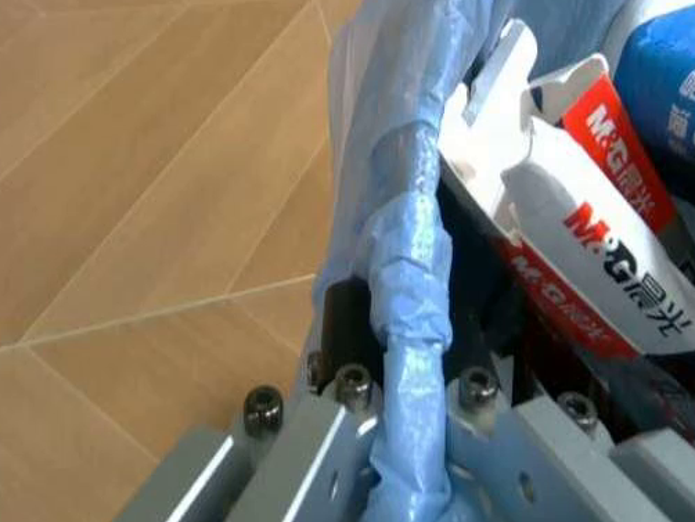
The red-and-white carton at x=598, y=233 sits 0.112 m from the camera.
The camera's distance to pixel x=294, y=184 comes out to 0.594 m.
Of pixel x=132, y=129 and pixel x=143, y=292, nearest the camera position is pixel x=143, y=292.
Pixel x=7, y=359 appears at a camera distance of 0.446 m.
In this image, the depth of pixel x=413, y=64 is roughly 0.110 m.
In this photo, of pixel x=557, y=270 and pixel x=270, y=240, the one closer to the camera is pixel x=557, y=270.
Pixel x=413, y=64 lies at a distance from the red-and-white carton at x=598, y=233 of about 0.057 m.
